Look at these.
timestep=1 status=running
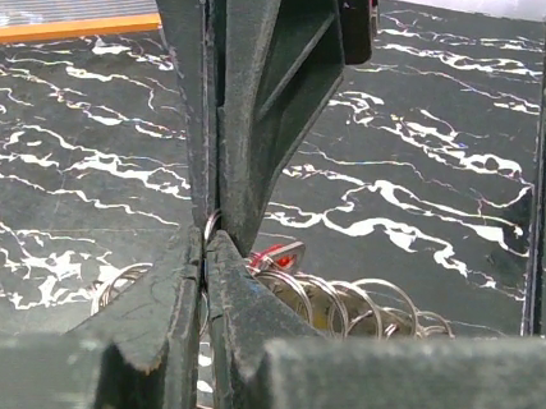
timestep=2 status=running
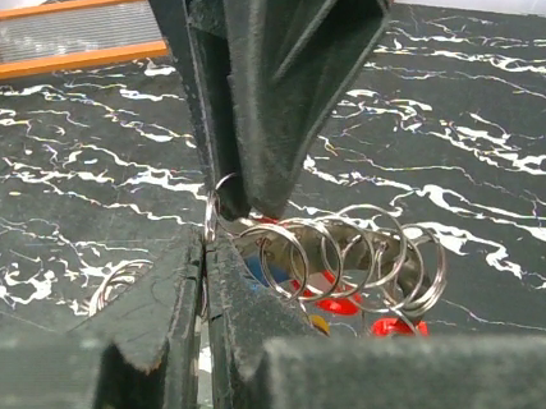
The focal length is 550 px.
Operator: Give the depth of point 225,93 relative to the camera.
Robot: 6.0 inches.
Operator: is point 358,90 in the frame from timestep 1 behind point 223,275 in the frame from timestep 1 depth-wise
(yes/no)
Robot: Yes
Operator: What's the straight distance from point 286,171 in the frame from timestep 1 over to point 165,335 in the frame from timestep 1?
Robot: Estimated: 14.0 inches.
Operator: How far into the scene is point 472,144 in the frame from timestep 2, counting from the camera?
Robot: It's roughly 18.2 inches from the lens.
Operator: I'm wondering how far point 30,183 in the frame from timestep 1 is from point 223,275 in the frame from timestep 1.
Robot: approx 13.7 inches
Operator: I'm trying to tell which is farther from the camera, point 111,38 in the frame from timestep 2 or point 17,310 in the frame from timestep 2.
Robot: Point 111,38 in the frame from timestep 2 is deeper.
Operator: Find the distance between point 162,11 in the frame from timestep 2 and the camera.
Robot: Around 6.1 inches.
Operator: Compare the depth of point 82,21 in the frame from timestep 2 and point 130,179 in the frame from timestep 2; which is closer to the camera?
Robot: Point 130,179 in the frame from timestep 2.
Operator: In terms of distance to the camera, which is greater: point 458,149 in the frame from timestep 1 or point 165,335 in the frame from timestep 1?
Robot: Point 458,149 in the frame from timestep 1 is further away.
